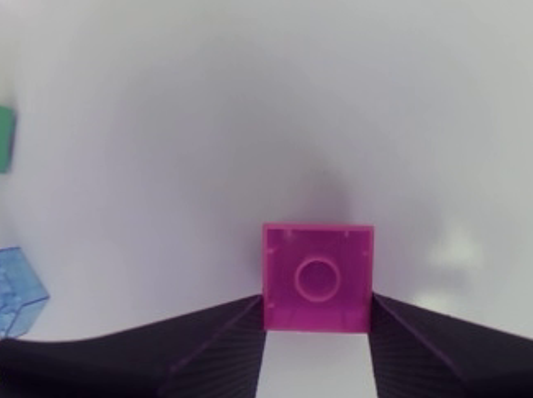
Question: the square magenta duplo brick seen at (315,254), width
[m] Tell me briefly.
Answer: The real width of the square magenta duplo brick seen at (315,254) is roughly 0.029 m.

